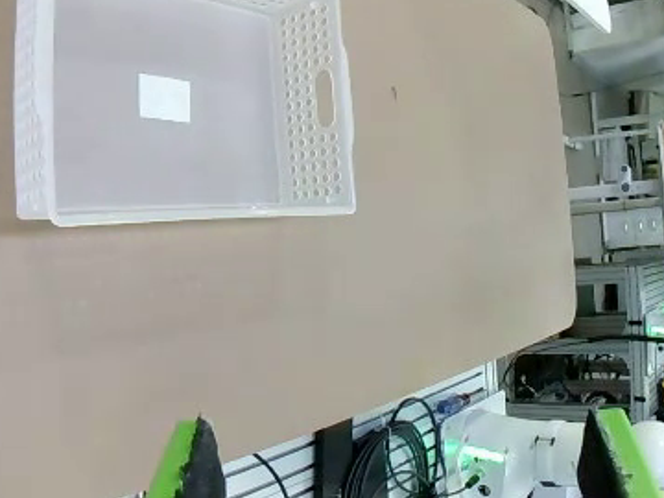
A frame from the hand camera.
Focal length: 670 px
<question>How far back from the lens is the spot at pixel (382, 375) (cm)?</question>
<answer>71.7</answer>
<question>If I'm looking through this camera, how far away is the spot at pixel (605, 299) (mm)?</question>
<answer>2563</answer>
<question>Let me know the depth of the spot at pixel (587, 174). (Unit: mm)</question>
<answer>3708</answer>
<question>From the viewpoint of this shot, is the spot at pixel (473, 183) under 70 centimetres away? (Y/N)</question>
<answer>N</answer>
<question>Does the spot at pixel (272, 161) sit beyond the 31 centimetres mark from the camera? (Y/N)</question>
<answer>Y</answer>
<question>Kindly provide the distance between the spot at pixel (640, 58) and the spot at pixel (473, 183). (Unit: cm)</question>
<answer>353.4</answer>
